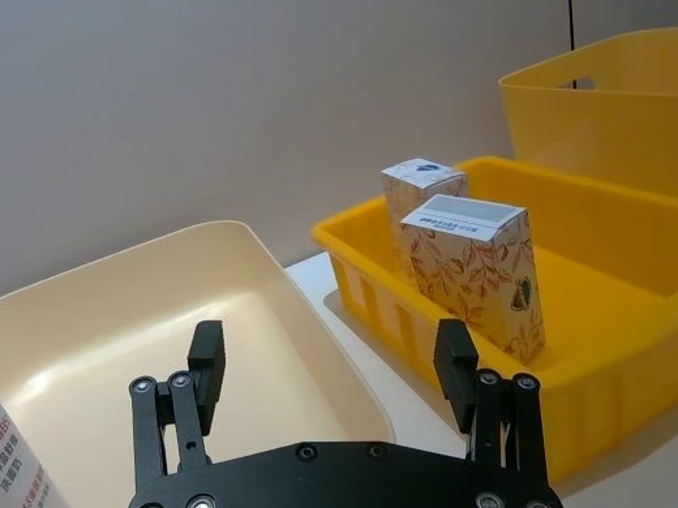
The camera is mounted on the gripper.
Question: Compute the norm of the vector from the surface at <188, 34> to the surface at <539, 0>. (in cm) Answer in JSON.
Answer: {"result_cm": 37}

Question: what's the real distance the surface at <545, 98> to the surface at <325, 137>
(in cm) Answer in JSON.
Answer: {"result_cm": 19}

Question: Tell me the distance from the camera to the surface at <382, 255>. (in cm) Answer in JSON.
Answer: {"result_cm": 43}

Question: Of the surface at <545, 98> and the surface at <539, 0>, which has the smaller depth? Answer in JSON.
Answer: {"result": "surface at <545, 98>"}

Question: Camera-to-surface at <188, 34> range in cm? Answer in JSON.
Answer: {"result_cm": 41}

